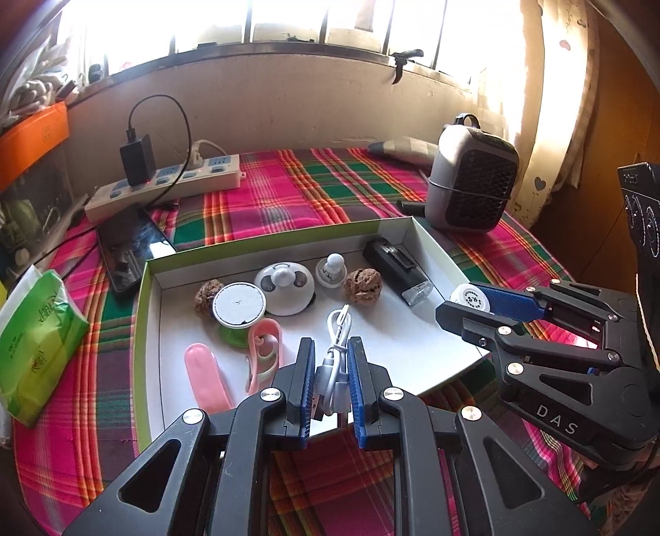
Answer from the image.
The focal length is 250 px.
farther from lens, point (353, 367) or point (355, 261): point (355, 261)
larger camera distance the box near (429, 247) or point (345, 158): point (345, 158)
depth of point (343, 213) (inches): 11.3
